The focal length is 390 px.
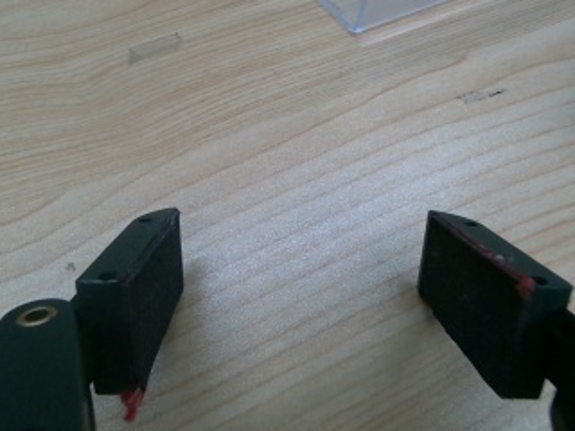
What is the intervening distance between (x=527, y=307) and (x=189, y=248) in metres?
0.11

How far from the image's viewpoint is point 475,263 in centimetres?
8.7

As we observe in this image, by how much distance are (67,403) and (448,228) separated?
0.08 m

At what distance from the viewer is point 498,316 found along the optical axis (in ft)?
0.27

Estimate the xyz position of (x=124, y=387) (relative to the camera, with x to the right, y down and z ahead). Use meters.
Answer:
(-0.030, 0.032, 0.070)

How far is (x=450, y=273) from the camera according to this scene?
0.311ft

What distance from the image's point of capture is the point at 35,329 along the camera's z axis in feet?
0.19

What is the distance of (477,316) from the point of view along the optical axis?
0.09 meters

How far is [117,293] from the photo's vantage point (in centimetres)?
6.4

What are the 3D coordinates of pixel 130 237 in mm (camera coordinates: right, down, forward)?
(-34, 5, 82)

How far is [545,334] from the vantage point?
75 millimetres

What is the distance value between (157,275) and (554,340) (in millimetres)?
77

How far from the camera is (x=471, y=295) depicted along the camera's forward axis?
8.9 centimetres

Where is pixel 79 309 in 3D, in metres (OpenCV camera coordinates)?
(-0.036, 0.016, 0.065)

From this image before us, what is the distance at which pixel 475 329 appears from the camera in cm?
8.8
